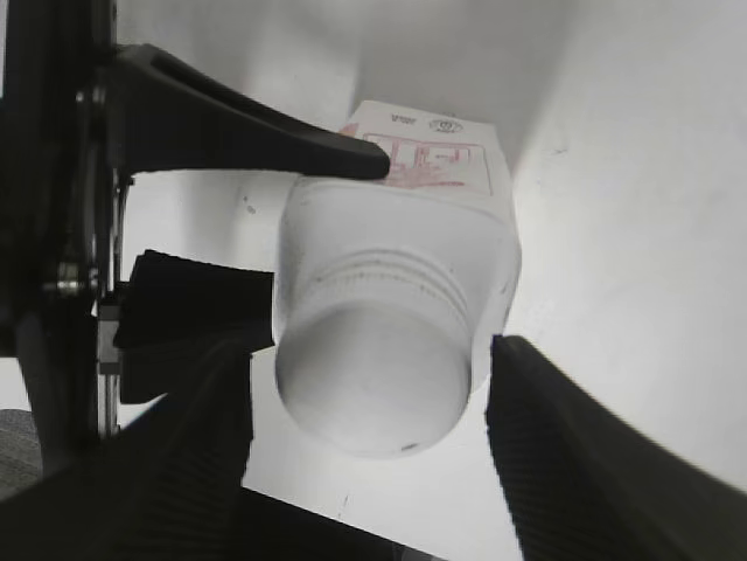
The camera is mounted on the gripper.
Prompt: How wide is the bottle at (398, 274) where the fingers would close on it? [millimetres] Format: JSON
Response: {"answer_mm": 54}

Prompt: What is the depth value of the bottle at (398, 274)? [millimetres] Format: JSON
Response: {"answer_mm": 114}

